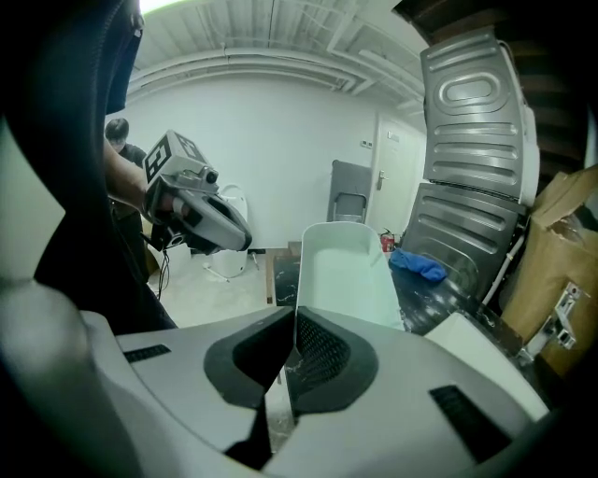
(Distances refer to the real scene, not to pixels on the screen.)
1. Compute the norm of the vector from pixel [175, 260] to pixel [251, 308].
3.9 feet.
2. Give the depth of pixel [270, 206] relative to the camera.
6.1 feet.
3. Camera distance of pixel [251, 308]?
3.9 feet.
4. What distance separates pixel [277, 207] from the camera?
6.2 feet.
5. Which sits in front relative to the camera, pixel [277, 180] or pixel [188, 345]?
Pixel [188, 345].
6. How far from the camera would you say pixel [175, 260] is?
4.6 feet.
7. Where along the depth axis is pixel [355, 163], counting from the camera?
6.3 feet.
8. Roughly how far is pixel [355, 163] from pixel [277, 207] in the actual scene?
4.4 feet.
